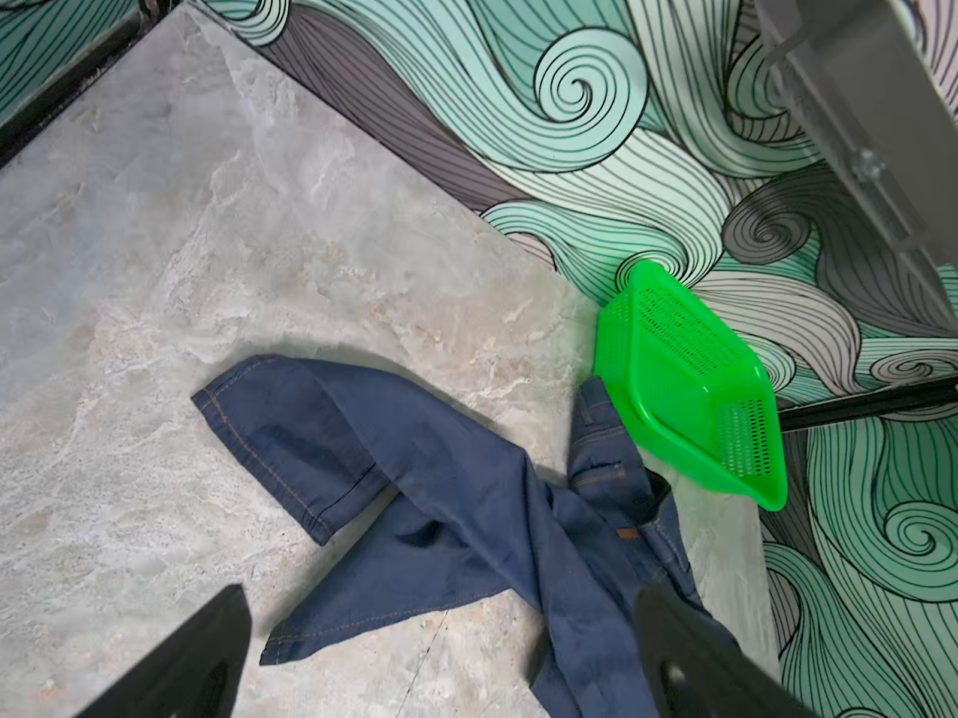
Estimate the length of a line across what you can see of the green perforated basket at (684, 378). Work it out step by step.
True size ≈ 38.9 cm
Edge pixels: (603, 310), (786, 483)
Apparent size = sqrt((786 - 603)^2 + (483 - 310)^2) = 252 px
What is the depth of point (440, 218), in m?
0.549
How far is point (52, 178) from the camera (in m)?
0.329
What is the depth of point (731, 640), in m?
0.560
